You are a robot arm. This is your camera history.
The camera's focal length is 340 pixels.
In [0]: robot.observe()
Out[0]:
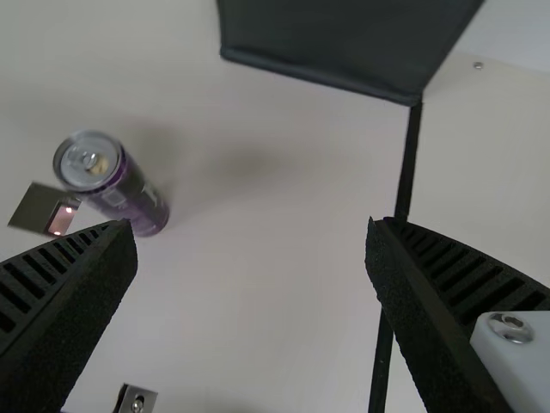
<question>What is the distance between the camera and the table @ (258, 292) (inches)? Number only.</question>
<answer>15.3</answer>
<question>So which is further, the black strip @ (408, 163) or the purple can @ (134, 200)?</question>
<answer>black strip</answer>
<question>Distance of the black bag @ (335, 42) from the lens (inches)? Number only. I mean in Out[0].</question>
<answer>16.6</answer>
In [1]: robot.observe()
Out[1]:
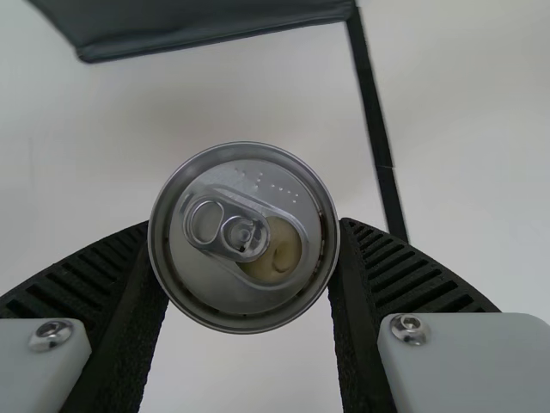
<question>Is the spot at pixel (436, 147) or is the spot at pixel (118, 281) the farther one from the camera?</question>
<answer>spot at pixel (436, 147)</answer>
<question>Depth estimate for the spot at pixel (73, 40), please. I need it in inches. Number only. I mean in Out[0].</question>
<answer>19.2</answer>
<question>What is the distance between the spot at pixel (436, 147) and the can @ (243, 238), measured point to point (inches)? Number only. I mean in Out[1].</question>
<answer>11.6</answer>
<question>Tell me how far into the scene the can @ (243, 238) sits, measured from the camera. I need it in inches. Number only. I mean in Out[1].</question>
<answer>3.7</answer>
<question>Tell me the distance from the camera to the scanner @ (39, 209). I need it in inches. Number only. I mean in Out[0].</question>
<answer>16.0</answer>
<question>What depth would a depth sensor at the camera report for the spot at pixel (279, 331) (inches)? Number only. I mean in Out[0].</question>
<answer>14.8</answer>
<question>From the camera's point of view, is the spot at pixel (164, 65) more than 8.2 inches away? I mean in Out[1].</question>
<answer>yes</answer>
